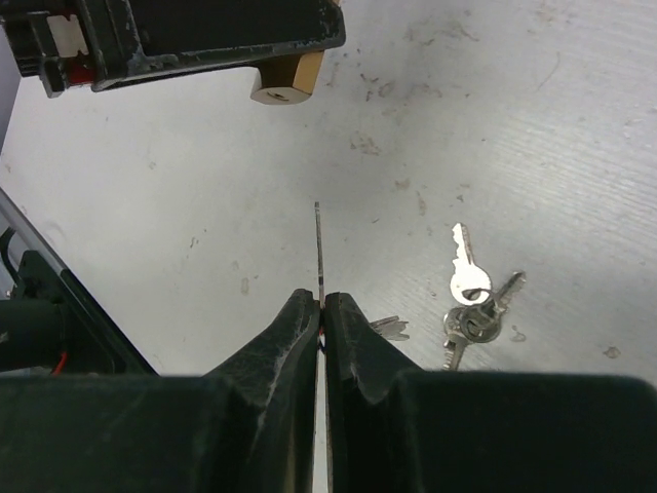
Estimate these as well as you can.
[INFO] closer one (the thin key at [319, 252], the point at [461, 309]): the point at [461, 309]
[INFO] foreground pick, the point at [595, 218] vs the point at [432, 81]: the point at [595, 218]
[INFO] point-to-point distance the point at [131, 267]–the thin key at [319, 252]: 19.7 centimetres
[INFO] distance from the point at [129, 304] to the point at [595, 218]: 34.4 centimetres
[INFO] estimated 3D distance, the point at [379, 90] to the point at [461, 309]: 12.9 centimetres
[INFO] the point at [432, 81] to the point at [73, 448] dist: 23.8 centimetres
